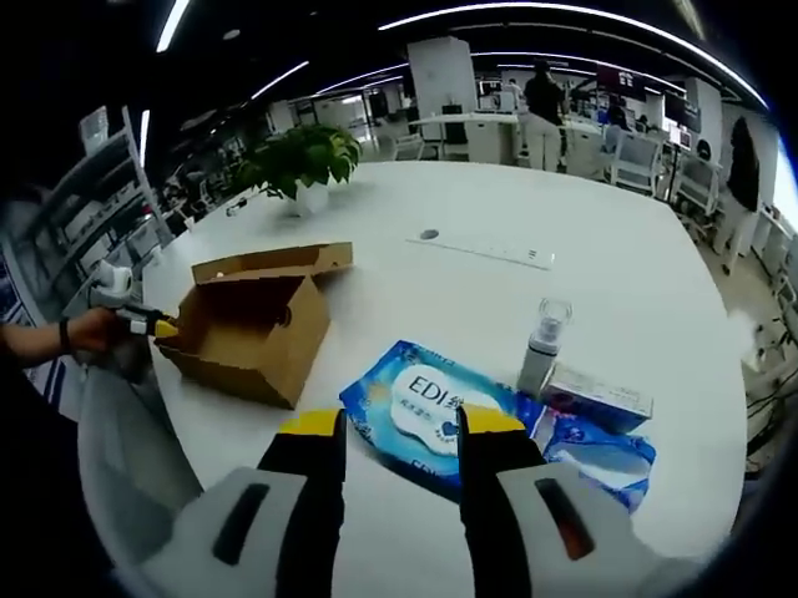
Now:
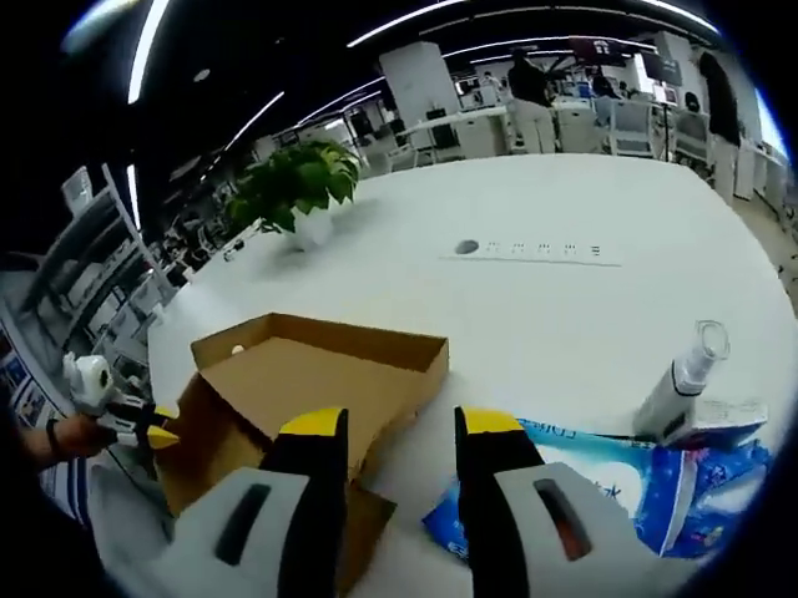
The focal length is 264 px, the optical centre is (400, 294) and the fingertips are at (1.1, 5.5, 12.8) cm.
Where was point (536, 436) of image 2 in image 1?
[427, 359]
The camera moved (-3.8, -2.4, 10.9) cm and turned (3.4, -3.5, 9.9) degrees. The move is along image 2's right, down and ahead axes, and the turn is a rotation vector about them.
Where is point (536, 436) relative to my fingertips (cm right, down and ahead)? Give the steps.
Same point in image 1: (427, 359)
Lens distortion: too large to triangulate
Depth by eye ≈ 14.7 cm
Right of the camera ≈ 9.6 cm
Down from the camera ≈ 10.0 cm
Offset = (right, down, depth) - fingertips = (9.6, 10.0, 14.7) - (1.1, 5.5, 12.8) = (8.5, 4.5, 1.9) cm
If I closed now, would that point be between the fingertips? no
